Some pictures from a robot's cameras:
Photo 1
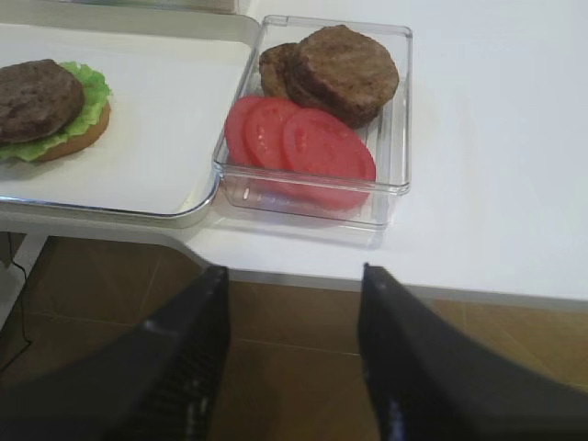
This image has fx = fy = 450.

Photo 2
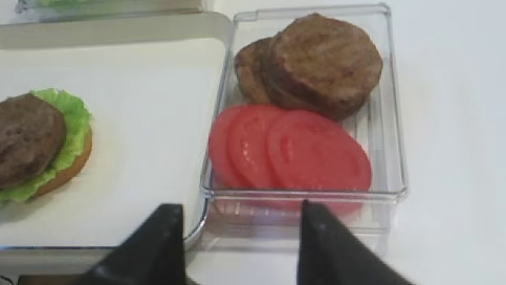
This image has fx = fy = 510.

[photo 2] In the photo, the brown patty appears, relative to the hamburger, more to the right.
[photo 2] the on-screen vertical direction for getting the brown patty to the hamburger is down
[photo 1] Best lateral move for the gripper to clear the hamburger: right.
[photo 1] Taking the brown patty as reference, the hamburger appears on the left side in the photo.
